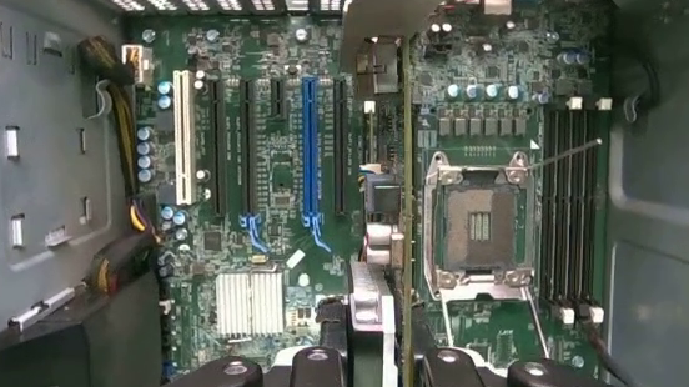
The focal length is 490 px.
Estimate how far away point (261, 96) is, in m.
0.33
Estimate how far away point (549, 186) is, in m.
0.34
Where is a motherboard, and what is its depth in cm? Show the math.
Pixel: (273, 165)
Edge pixels: (140, 182), (604, 178)
Size in pixels = √((604 − 140)² + (182 − 178)²) = 464 px
Real size ≈ 31.8 cm
Depth = focal length × real size / size in pixels = 490 × 31.8 / 464 = 33.6 cm
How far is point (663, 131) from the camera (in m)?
0.29
